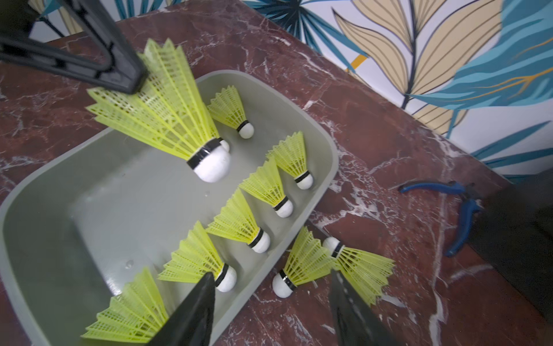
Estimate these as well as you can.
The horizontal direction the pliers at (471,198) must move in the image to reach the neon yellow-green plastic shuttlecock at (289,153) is left.
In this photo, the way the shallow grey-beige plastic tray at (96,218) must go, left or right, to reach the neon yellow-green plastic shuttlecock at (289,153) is right.
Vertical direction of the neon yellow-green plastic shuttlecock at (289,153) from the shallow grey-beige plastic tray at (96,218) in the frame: up
